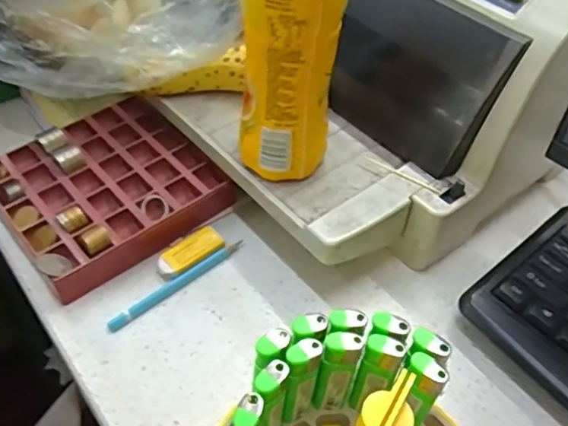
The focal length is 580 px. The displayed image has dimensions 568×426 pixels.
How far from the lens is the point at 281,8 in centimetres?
32.0

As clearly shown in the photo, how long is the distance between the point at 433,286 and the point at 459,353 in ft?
0.185

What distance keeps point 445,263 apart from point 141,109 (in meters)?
0.284

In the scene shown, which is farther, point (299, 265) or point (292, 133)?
point (299, 265)

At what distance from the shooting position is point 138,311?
389 mm

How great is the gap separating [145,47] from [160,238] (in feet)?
0.468

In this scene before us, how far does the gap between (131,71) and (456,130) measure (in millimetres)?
248

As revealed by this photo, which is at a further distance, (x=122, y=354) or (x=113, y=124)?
(x=113, y=124)

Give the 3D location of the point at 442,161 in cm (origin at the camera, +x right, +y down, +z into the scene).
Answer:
(11.1, -3.6, 41.0)

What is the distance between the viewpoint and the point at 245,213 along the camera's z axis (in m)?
0.464

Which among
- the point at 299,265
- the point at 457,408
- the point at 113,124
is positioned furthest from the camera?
the point at 113,124

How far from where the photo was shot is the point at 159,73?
442mm

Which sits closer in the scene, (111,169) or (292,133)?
(292,133)

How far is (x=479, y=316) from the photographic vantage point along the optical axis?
393 mm

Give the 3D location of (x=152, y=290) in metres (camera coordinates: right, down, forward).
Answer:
(-0.092, 0.054, 0.401)

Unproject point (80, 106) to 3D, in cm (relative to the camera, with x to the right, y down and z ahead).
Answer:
(-19.3, -10.1, 53.5)

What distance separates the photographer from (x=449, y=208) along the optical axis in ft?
1.315

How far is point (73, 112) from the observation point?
53.5 centimetres

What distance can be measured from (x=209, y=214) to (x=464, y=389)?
0.217m

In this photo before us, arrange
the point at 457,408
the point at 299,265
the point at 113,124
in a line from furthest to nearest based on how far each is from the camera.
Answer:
the point at 113,124 → the point at 299,265 → the point at 457,408

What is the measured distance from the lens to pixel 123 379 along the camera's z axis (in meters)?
0.358

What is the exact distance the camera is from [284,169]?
0.403 m
